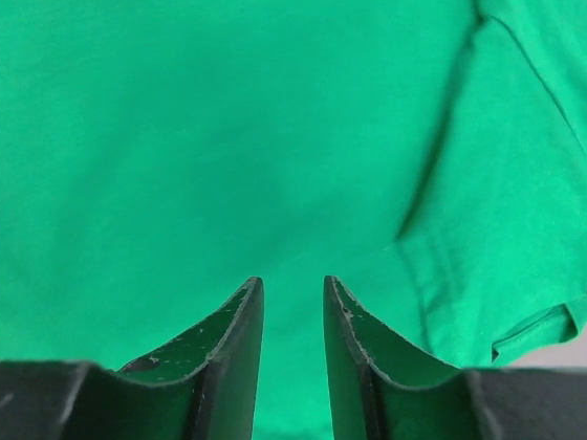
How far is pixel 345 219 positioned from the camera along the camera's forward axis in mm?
193

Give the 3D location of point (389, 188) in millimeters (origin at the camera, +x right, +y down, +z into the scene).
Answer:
(46, -15, 197)

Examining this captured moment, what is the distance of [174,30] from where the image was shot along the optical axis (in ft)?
0.479

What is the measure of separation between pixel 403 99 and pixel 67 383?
7.11 inches

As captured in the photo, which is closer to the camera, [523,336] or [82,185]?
[82,185]

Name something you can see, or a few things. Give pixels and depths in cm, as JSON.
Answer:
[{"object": "sleeve", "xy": [534, 237], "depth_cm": 24.2}]

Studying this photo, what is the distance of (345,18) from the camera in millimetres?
166

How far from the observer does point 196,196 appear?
0.166 m

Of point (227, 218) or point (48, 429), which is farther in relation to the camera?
point (227, 218)

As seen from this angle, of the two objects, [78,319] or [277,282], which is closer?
[78,319]

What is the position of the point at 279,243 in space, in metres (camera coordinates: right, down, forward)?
(-0.006, 0.011, 0.185)

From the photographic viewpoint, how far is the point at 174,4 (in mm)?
144

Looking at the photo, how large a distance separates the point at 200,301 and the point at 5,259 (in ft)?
0.241

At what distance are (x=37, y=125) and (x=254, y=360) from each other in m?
0.107

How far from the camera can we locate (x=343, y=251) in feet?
0.650

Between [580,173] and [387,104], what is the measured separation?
14.2cm

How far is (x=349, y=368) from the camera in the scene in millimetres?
76

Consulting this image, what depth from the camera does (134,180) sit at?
6.12 inches
